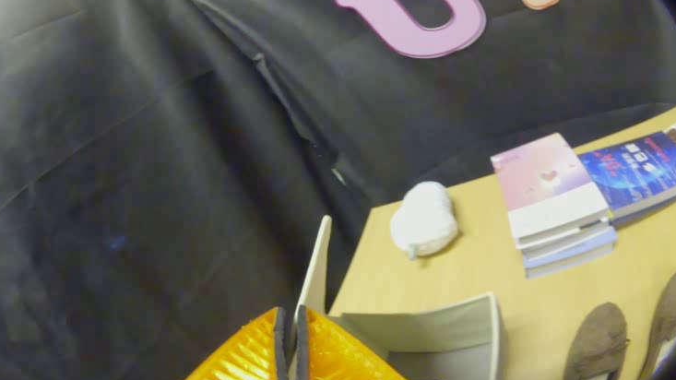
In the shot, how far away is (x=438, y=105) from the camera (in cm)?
76.0

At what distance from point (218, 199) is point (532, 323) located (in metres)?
0.638

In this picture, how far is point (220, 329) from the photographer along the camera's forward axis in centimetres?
52.0

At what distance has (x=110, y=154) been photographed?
442mm

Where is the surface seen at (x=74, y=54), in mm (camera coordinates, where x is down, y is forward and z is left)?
(-346, 394, 546)

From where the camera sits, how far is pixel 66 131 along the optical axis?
377 mm

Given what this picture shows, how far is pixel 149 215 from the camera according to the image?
0.479m

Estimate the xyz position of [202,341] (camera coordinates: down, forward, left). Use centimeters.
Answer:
(34.5, 48.1, 25.7)

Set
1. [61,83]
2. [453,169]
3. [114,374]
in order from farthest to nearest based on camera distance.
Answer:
[453,169], [61,83], [114,374]

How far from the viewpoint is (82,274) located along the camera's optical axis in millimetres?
350

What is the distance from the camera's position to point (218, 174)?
0.614 meters

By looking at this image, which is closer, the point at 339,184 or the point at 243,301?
the point at 243,301

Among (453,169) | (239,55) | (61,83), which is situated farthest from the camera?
(453,169)

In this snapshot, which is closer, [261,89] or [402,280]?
[402,280]

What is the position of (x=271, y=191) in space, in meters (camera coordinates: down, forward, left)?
(0.004, 0.737, 0.164)

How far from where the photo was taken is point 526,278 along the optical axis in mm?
411

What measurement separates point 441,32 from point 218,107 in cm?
59.6

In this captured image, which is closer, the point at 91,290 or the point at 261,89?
the point at 91,290

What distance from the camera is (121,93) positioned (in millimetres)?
478

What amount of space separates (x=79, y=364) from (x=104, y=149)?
463 mm

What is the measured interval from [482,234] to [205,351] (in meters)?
0.612

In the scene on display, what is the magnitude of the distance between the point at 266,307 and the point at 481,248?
0.476 metres

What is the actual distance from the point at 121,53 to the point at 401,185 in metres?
0.900
